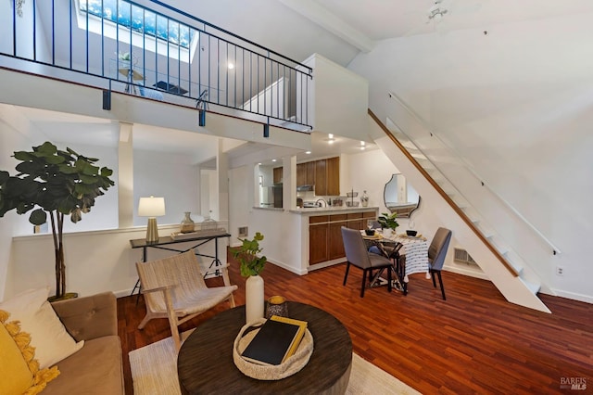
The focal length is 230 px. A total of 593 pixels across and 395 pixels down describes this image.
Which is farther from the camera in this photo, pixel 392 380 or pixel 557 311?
pixel 557 311

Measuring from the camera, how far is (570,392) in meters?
1.62

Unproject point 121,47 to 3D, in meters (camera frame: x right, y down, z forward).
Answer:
(-3.20, -2.74, 4.24)

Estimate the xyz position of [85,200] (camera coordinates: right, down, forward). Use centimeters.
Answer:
(-162, 2, 177)

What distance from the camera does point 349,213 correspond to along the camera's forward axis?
15.4 feet

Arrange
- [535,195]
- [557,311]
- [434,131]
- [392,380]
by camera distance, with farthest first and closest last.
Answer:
[434,131]
[535,195]
[557,311]
[392,380]

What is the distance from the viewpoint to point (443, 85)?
13.3 feet

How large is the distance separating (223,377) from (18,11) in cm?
352

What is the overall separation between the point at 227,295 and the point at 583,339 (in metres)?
3.47

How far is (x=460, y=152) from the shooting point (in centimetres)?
390

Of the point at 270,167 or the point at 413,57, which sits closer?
the point at 413,57

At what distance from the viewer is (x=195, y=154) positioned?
543cm

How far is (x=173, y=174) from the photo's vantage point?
567 centimetres

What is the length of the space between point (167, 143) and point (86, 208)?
264cm

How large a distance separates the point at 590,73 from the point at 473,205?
204 cm

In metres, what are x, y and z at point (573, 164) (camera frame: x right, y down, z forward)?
(3.59, -0.43, 3.00)

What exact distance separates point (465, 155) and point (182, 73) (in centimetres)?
579

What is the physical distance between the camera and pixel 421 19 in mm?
3438

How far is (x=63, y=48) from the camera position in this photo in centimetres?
414

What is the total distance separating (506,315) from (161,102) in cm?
459

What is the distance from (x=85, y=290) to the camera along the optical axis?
9.27ft

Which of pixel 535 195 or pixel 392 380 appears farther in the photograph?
pixel 535 195

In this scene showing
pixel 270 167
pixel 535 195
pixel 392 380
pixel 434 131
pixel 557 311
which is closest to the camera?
pixel 392 380
